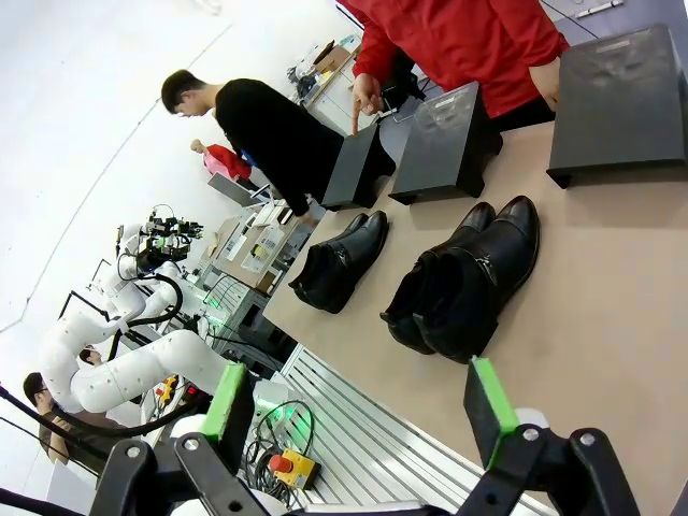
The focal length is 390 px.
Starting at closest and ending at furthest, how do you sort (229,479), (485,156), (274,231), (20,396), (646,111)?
(229,479), (646,111), (485,156), (274,231), (20,396)

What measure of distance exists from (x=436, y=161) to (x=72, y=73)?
202.96 inches

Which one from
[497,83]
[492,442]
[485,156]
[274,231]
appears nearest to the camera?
[492,442]

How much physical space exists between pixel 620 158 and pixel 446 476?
20.96 inches

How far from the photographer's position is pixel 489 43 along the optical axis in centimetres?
74.5

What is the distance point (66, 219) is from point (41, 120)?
1.357 meters

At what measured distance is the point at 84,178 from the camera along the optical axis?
3957mm

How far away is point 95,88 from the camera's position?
3810mm

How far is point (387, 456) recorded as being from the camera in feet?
2.214

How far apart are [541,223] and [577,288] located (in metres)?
0.144

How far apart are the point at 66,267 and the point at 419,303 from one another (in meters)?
4.916

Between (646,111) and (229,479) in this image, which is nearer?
(229,479)

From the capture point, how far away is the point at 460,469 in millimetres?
544

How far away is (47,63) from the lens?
11.319 ft

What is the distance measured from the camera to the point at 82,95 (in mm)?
3757

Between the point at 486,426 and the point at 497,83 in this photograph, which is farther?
the point at 497,83

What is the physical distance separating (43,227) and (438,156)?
4.947m

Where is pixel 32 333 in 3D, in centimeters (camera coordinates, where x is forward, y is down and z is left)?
(373.9, 85.8, 393.9)

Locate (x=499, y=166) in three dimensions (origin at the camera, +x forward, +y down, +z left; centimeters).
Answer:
(69.8, -19.3, -29.9)

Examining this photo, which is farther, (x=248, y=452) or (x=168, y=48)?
(x=168, y=48)

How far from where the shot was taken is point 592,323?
0.380m

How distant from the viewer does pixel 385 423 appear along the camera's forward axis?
2.424 ft

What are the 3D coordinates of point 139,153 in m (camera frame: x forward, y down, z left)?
(4.210, -1.389, 2.534)
